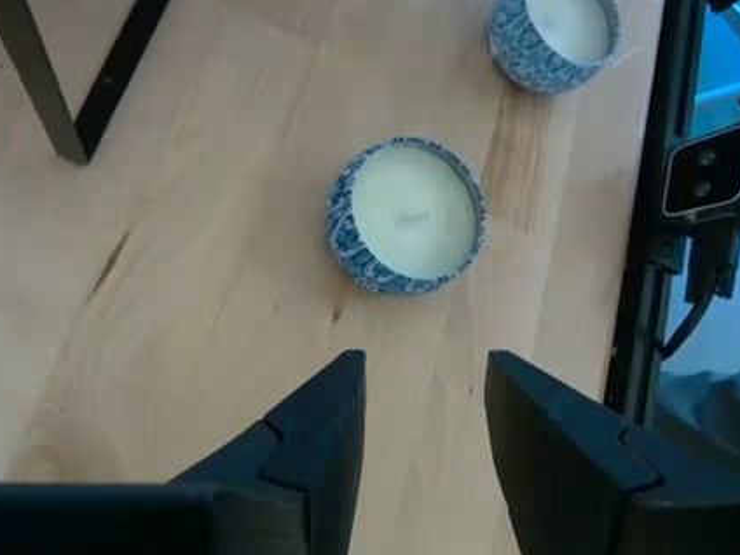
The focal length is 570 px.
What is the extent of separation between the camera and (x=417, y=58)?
0.902ft

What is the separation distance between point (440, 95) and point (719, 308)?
1.48 m

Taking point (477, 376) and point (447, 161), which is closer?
point (447, 161)

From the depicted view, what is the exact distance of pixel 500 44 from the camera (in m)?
0.28

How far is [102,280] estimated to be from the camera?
206 millimetres

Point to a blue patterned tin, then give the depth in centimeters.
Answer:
(407,215), 22.3 centimeters

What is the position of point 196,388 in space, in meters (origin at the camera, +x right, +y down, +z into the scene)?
(-0.065, 0.041, 0.211)

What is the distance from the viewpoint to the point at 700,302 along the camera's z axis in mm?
277

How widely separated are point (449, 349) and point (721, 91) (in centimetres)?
171.8

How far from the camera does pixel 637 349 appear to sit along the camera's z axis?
0.29 m

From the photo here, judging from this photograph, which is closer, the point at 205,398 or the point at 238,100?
the point at 205,398

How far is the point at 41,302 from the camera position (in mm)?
198

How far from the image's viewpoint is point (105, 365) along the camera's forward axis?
20.2 centimetres

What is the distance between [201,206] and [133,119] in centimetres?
4.3

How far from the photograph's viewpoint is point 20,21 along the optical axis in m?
0.13

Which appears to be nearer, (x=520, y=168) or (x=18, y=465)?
(x=18, y=465)

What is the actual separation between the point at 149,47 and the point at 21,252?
95mm

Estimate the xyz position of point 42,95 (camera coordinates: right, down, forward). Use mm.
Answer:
(-95, -53, 162)
